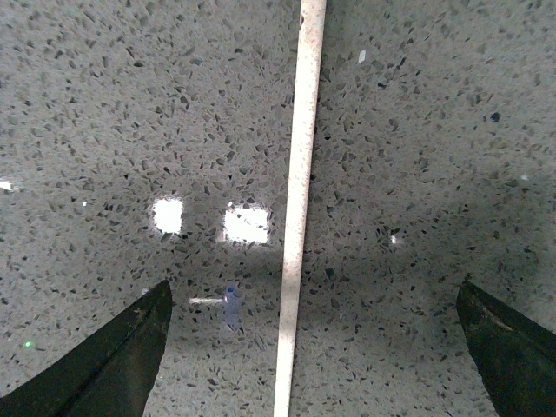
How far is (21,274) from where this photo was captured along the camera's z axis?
0.122 meters

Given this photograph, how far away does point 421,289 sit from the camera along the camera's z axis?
0.118 m

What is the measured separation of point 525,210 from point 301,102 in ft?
0.262

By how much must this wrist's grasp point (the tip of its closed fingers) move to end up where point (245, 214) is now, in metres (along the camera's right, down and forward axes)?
(-0.019, -0.022, 0.014)

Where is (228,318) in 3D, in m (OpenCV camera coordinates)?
(-0.018, 0.038, 0.123)

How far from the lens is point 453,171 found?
10.9cm

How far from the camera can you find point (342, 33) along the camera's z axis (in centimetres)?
10.1

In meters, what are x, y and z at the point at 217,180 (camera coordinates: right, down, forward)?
(-0.020, -0.010, 0.112)

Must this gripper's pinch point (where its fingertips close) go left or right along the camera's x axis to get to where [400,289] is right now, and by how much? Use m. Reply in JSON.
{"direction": "right", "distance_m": 0.034}

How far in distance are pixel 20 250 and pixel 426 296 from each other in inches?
5.60

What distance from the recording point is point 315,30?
98 mm

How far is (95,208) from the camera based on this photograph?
0.116 meters

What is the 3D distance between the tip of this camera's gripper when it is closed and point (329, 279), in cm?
2.0

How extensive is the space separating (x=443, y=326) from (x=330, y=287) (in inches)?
1.67

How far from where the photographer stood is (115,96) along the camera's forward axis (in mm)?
108

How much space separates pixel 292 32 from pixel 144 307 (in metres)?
0.087

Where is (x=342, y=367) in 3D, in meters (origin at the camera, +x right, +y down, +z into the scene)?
(0.023, 0.056, 0.125)

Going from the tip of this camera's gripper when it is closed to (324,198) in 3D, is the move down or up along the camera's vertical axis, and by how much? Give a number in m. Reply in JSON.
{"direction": "up", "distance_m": 0.027}

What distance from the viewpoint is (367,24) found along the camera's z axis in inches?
3.96

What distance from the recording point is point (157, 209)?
4.53 inches

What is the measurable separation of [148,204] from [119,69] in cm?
4.3
